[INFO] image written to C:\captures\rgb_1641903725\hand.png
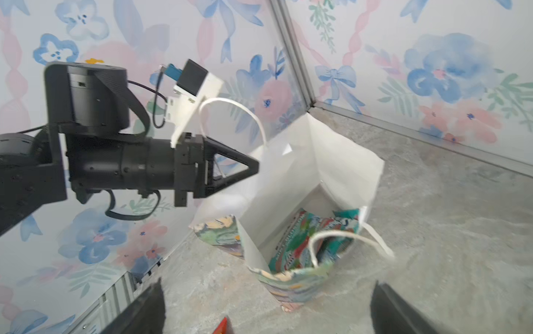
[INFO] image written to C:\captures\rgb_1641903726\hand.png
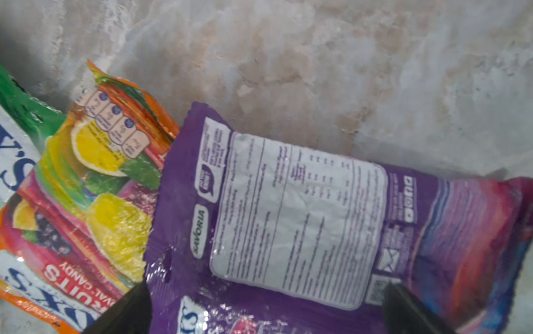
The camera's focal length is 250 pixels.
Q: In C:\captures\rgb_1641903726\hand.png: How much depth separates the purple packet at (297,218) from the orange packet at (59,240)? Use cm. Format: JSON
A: {"result_cm": 3.3}
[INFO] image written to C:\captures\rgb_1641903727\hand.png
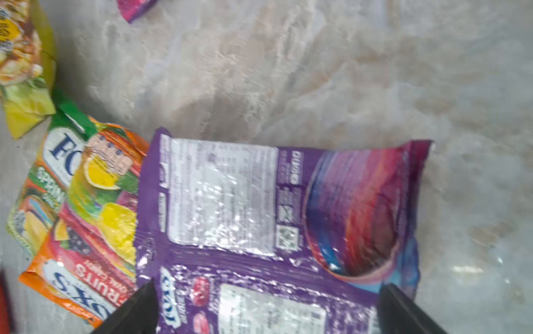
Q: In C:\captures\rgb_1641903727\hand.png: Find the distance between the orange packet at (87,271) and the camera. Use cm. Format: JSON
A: {"result_cm": 18.1}
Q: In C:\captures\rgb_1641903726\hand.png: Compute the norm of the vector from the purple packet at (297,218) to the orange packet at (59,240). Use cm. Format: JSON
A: {"result_cm": 12.0}
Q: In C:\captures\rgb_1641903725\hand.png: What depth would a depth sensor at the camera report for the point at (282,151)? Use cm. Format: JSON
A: {"result_cm": 34.1}
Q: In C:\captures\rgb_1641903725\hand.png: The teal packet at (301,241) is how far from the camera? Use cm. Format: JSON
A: {"result_cm": 45.4}
